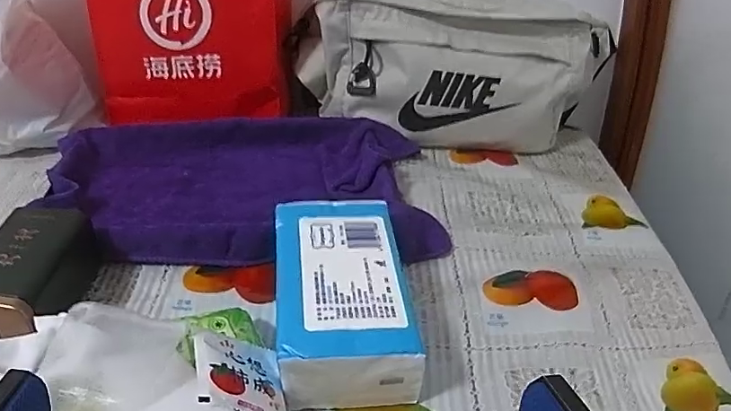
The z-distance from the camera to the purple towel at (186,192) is 55.9 cm.
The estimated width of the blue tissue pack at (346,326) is 8.7 cm.
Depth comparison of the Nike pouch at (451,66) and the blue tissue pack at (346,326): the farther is the Nike pouch.
